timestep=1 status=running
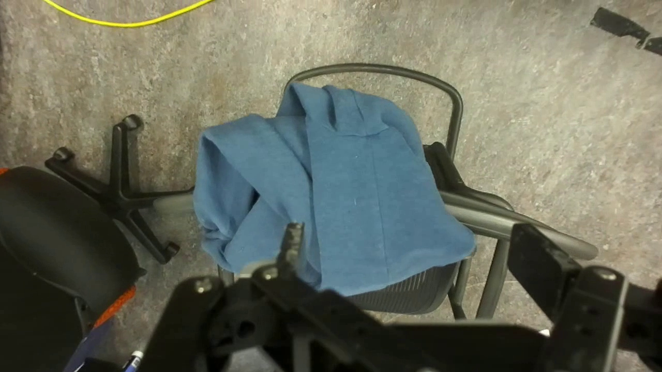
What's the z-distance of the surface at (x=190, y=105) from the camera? 135.6 cm
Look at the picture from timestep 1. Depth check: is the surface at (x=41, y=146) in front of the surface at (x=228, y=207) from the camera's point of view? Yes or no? No
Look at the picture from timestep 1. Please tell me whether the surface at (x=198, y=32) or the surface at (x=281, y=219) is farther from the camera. The surface at (x=198, y=32)
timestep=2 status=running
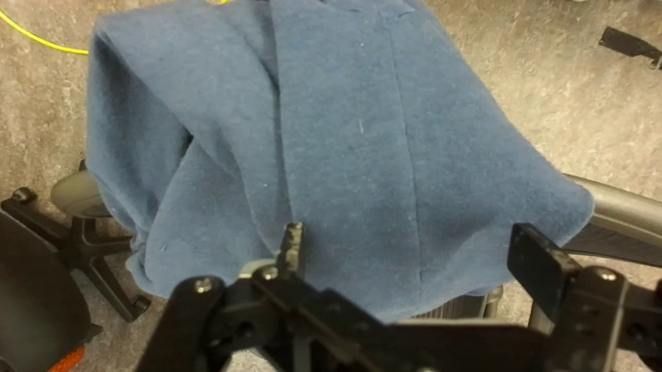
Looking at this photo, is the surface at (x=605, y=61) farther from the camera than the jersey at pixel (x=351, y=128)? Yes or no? Yes
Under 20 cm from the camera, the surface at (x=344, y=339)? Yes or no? Yes
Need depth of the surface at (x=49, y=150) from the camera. 127.5 cm
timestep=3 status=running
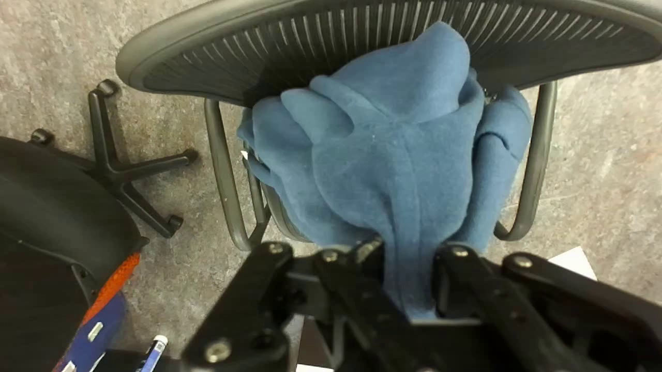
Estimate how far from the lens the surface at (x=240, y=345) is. 8.6 cm
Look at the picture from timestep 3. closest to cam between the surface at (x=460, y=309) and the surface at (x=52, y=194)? The surface at (x=460, y=309)
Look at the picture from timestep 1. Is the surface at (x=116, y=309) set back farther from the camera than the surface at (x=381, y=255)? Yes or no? Yes
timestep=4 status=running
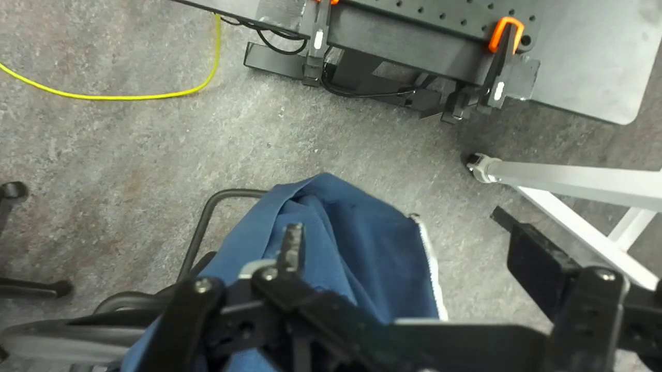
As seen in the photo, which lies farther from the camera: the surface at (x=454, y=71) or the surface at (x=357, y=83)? The surface at (x=357, y=83)
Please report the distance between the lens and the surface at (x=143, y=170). 121.9 cm
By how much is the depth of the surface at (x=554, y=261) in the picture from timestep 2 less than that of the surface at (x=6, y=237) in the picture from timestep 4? 107.2 cm
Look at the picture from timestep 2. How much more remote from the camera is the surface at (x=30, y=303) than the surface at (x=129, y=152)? 57.9 cm
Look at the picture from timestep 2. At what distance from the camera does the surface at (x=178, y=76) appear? 16.3 cm
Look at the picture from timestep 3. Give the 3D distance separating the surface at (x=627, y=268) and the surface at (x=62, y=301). 191.1 cm
